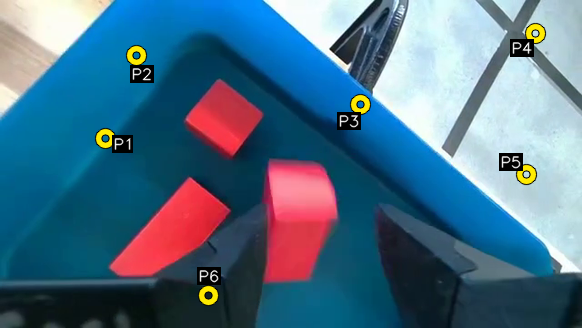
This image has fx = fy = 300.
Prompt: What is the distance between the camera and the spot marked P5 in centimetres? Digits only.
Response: 140.9

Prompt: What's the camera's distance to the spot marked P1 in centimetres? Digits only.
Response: 16.3

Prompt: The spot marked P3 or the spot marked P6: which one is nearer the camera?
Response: spot marked P6

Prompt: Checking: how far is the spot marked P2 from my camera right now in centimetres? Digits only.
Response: 14.6

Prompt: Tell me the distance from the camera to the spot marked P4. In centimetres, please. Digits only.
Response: 149.2

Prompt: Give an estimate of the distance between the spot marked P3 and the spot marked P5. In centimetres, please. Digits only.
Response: 165.5

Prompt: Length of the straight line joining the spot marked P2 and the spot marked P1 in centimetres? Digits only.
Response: 5.1

